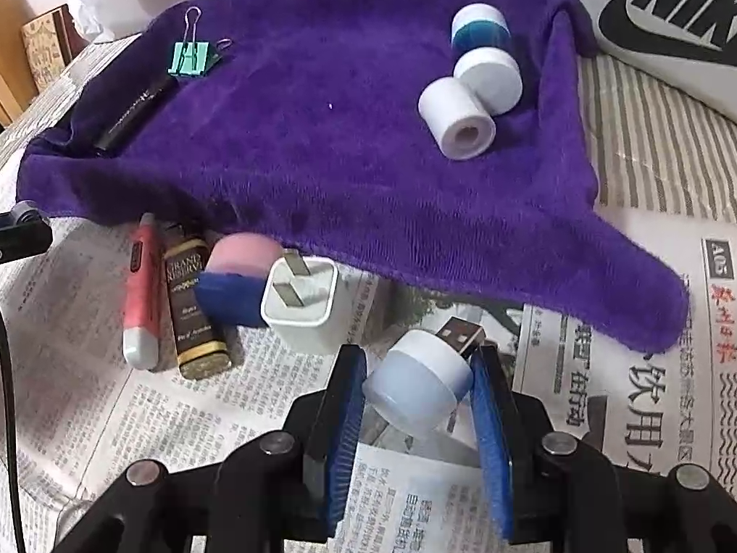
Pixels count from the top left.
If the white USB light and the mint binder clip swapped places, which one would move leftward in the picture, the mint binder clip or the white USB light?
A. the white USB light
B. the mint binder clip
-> A
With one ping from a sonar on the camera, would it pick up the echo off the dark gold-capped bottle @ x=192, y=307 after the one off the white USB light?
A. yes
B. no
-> A
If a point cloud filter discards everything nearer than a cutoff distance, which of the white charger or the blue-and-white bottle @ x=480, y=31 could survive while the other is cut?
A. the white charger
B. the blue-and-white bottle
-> B
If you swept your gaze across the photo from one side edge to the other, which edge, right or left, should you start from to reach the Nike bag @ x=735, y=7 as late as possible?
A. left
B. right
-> A
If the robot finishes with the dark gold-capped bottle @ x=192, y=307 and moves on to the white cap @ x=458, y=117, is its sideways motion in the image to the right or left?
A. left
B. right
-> B
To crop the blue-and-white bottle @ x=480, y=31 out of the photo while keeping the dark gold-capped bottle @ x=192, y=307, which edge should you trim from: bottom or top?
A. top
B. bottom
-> A
